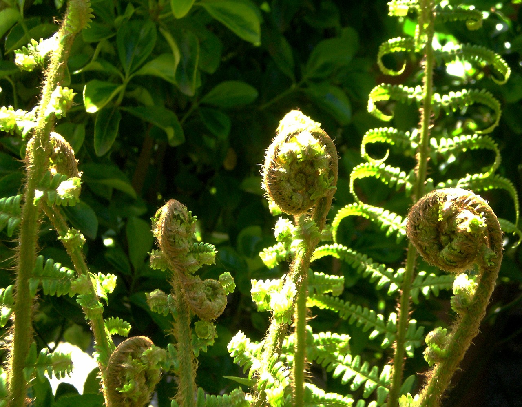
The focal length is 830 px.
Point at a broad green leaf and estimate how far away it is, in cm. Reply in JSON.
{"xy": [187, 61], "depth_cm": 51.1}
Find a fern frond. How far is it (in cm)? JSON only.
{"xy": [362, 266], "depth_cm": 46.4}
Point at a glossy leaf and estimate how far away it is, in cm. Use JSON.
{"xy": [160, 121], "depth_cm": 51.3}
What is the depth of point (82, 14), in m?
0.335
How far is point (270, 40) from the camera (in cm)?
63.4
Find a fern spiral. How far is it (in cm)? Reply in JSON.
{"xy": [299, 164], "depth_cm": 32.8}
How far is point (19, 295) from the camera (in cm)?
33.9
